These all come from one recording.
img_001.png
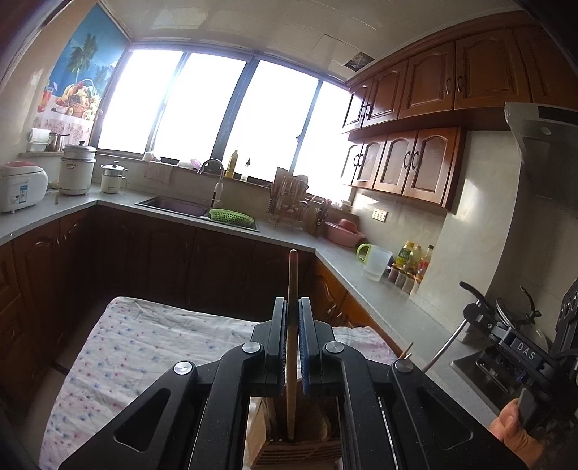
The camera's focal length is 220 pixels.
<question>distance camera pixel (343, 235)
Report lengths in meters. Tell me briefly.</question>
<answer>Close to 1.66 m.</answer>
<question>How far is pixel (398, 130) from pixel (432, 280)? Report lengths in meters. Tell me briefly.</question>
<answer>About 0.92 m, straight-line.</answer>
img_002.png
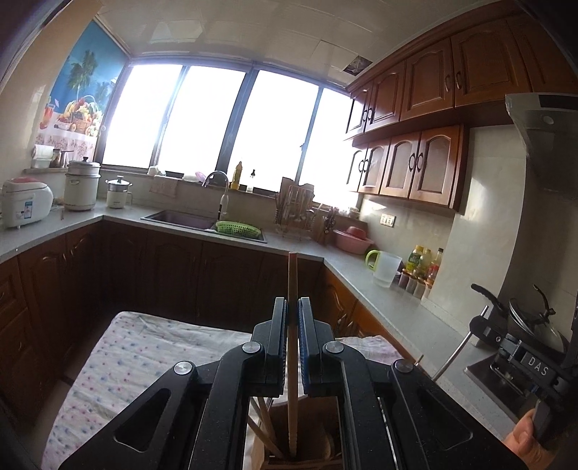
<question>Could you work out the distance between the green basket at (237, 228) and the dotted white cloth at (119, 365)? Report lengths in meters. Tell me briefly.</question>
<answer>It comes to 1.08 m.</answer>
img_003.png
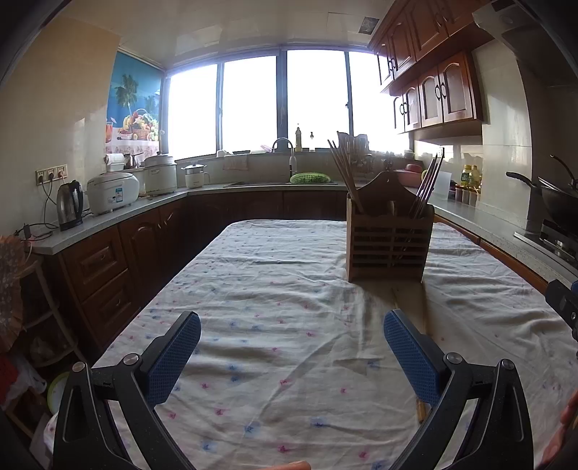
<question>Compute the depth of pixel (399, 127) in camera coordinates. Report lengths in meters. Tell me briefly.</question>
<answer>1.59 m.</answer>
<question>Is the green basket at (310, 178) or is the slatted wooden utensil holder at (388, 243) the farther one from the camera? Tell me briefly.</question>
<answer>The green basket, I'd say.</answer>
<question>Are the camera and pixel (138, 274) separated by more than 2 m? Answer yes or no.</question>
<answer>No</answer>
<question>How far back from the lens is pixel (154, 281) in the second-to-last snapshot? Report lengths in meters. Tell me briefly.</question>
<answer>1.15 m, roughly.</answer>
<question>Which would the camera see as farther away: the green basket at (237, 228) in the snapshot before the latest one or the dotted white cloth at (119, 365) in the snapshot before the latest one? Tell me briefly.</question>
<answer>The green basket is more distant.</answer>
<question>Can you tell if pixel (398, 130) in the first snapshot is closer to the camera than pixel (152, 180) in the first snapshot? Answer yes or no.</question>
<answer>Yes</answer>
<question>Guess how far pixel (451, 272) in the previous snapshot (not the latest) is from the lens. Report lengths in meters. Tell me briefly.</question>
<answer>0.77 m or so.</answer>
